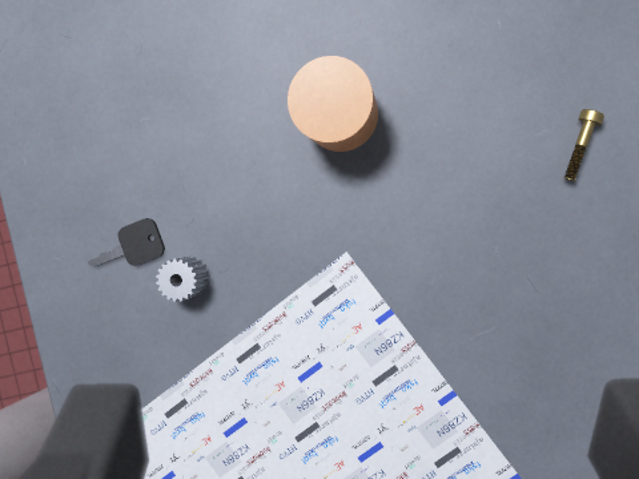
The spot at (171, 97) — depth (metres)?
0.363 m
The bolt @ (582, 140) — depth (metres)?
0.323 m
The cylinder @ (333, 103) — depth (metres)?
0.303 m
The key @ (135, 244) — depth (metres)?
0.366 m
